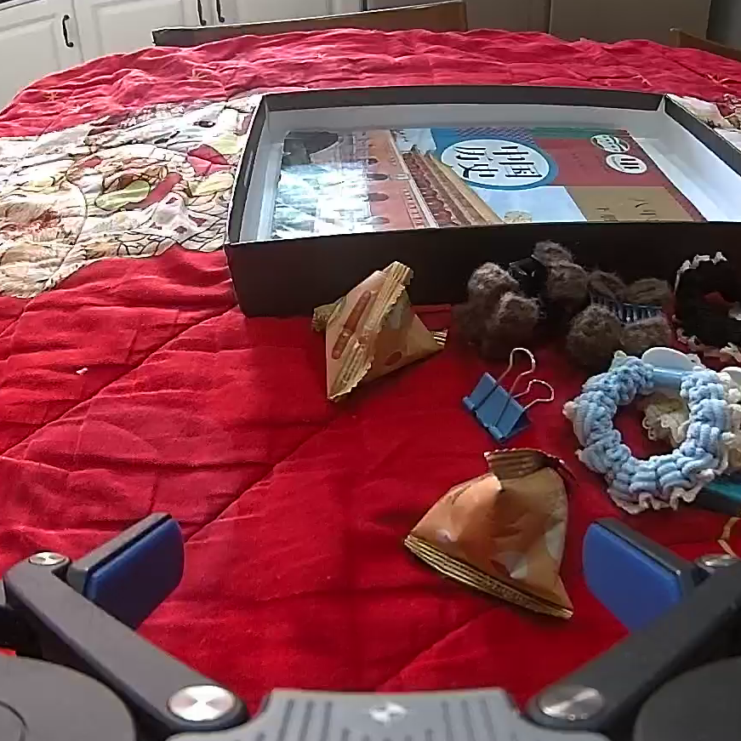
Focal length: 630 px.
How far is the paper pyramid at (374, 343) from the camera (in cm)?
25.2
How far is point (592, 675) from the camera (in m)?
0.066
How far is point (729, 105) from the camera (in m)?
0.546
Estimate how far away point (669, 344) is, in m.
0.240
